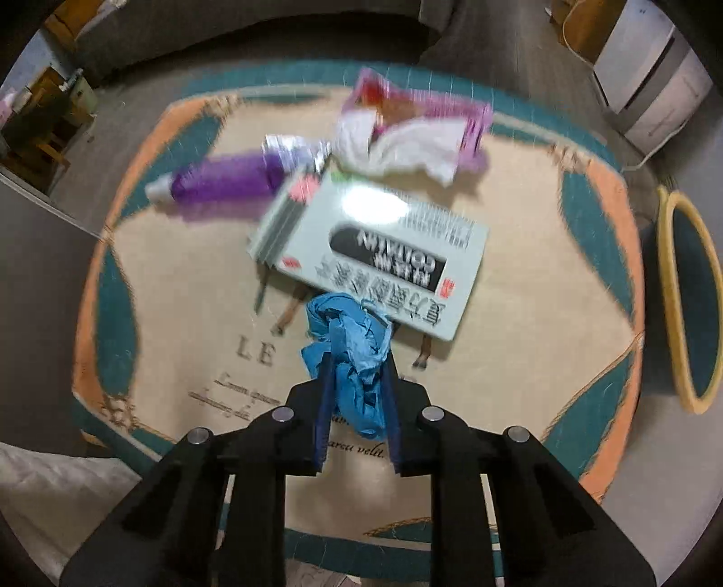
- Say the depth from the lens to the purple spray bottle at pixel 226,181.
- 16.3 cm
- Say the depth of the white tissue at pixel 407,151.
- 16.2 cm
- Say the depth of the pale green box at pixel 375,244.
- 14.9 cm
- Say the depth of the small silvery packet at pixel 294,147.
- 18.1 cm
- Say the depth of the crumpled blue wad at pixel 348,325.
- 12.3 cm
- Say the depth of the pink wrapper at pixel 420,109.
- 16.0 cm
